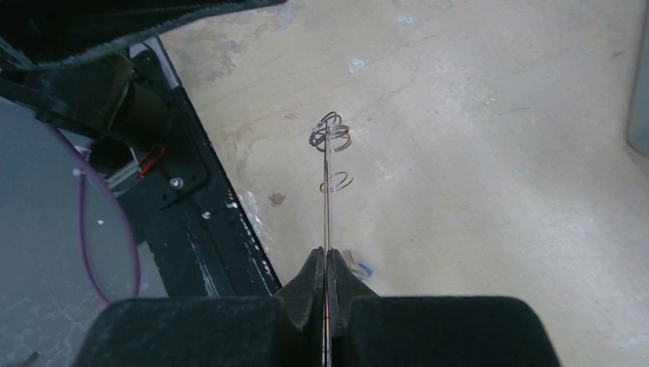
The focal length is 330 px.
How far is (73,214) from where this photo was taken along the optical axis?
39.3cm

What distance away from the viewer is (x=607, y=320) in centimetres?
25.4

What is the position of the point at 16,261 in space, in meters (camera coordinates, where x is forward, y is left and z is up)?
(0.402, 0.384, -0.089)

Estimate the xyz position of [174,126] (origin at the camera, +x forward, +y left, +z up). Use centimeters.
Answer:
(37.4, 17.7, 7.0)

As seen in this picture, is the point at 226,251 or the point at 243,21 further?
the point at 243,21

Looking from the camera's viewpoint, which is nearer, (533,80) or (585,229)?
(585,229)

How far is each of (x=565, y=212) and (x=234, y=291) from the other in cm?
30.8

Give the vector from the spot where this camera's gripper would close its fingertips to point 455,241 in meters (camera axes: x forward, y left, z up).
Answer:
(0.143, -0.112, -0.021)

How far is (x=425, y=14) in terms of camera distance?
1.110 feet

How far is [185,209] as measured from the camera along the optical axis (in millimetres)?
359

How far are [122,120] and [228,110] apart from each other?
0.347 feet

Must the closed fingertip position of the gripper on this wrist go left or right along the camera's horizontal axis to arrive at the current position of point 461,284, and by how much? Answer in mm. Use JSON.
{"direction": "right", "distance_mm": 114}

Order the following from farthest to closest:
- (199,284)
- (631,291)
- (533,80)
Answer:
(199,284), (533,80), (631,291)

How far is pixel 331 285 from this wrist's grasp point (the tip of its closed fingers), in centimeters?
5.2

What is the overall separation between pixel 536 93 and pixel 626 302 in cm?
18.4

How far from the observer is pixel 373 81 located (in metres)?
0.34

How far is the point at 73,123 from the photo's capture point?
268 millimetres

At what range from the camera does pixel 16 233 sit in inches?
16.16

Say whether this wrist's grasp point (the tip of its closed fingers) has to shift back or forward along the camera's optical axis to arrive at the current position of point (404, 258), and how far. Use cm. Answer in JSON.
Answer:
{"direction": "forward", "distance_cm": 15.1}

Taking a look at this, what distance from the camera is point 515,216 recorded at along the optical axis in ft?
0.93

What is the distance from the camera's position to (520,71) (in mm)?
305

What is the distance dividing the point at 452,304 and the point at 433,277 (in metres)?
0.28

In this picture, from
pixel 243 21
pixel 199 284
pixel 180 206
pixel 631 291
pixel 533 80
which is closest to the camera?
pixel 631 291

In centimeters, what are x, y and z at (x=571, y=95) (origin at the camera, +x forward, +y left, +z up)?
(29.1, -21.3, 8.2)

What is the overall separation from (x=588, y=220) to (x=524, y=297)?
8.2cm

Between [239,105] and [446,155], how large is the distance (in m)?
0.23
